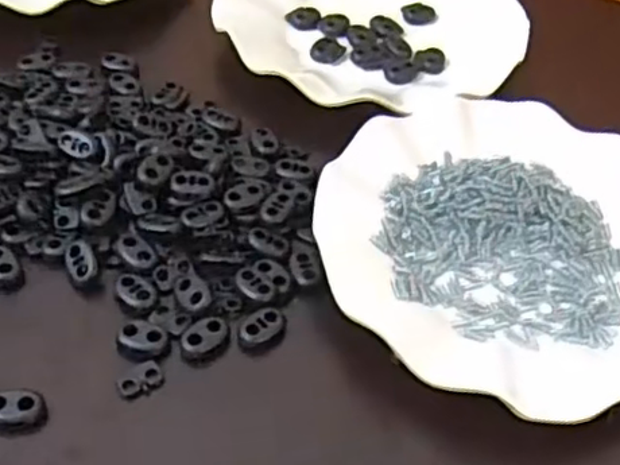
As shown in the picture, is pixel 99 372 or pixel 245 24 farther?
pixel 245 24

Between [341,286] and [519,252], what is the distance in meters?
0.095

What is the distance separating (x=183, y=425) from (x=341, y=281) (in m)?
0.087

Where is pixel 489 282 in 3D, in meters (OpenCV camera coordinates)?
(0.083, 0.023, 0.368)

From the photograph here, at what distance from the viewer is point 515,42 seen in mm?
481

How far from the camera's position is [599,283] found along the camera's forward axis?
0.370 meters

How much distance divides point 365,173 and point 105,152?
12.7 centimetres

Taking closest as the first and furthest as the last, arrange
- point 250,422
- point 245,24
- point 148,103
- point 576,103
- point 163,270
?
point 250,422
point 163,270
point 148,103
point 245,24
point 576,103

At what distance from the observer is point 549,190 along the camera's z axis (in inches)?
15.52

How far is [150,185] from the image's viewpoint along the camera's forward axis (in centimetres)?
37.3

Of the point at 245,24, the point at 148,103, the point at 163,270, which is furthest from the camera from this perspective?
the point at 245,24

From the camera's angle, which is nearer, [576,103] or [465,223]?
[465,223]

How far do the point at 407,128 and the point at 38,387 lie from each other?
8.57 inches

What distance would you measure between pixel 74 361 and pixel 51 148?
4.44 inches

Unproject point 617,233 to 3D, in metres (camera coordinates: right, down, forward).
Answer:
(0.153, 0.001, 0.390)

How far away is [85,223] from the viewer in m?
0.365

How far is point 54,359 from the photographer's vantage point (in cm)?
33.2

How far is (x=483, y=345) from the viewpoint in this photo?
33.8 centimetres

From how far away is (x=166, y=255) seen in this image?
0.359 metres

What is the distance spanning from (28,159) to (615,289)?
11.07 inches

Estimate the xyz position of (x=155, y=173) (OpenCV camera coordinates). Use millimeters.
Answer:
(-71, -28, 374)

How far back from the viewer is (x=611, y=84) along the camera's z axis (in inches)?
22.40
